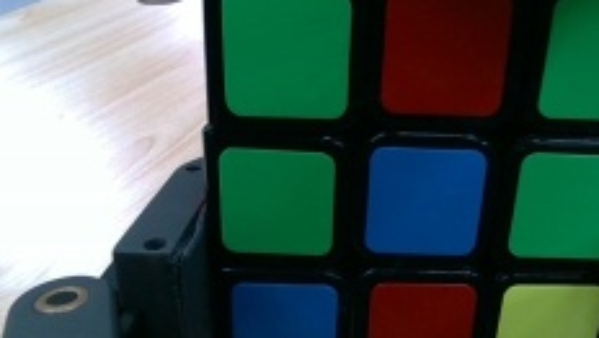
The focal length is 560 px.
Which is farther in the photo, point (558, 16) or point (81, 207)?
point (81, 207)

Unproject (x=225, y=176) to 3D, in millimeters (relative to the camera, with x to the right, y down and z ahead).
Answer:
(-10, 1, 81)

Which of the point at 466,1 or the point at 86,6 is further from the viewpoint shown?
the point at 86,6

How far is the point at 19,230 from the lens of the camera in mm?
255

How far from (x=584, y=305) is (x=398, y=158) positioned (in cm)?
3.6

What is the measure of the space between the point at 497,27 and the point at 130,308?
5.9cm

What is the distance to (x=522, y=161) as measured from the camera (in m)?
0.076

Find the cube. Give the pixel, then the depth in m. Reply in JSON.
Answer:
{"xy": [427, 184], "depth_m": 0.078}

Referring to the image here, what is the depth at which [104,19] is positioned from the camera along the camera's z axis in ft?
1.424

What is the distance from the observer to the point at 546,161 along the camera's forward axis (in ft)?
0.246

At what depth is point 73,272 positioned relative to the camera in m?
0.231

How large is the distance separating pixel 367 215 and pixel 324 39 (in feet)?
0.083

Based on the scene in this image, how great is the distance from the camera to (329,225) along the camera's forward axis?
0.082 meters

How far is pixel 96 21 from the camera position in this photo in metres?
0.432

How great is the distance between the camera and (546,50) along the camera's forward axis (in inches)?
2.80

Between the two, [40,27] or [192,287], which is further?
[40,27]

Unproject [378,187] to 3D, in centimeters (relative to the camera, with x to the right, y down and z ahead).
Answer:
(1.1, 0.3, 7.9)
